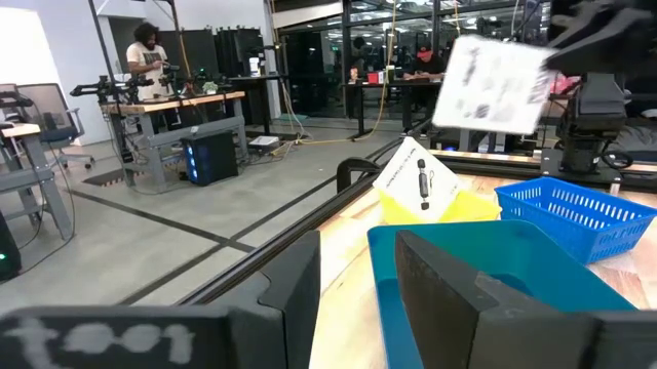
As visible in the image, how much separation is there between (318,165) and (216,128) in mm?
1106

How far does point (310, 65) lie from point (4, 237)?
12.608 ft

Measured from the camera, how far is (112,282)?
1804 mm

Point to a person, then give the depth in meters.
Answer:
[144,53], 2.922 meters

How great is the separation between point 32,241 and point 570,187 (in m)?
3.108

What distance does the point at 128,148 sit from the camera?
10.811 feet

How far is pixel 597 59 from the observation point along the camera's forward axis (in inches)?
12.89

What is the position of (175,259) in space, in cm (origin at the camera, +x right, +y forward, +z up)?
(-93.4, 197.8, -43.3)

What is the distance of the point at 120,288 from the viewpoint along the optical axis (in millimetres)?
1746

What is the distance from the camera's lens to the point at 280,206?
264.9 cm

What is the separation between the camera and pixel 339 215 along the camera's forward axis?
58.6cm

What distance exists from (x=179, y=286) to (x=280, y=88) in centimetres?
380.3

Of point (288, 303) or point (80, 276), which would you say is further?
point (80, 276)

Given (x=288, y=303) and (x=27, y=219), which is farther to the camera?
(x=27, y=219)

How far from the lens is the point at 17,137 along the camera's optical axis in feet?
7.047

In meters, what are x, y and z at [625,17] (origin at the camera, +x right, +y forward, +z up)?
(0.277, 0.311, 0.160)

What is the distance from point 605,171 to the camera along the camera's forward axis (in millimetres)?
611

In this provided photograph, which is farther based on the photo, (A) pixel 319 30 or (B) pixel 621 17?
(A) pixel 319 30
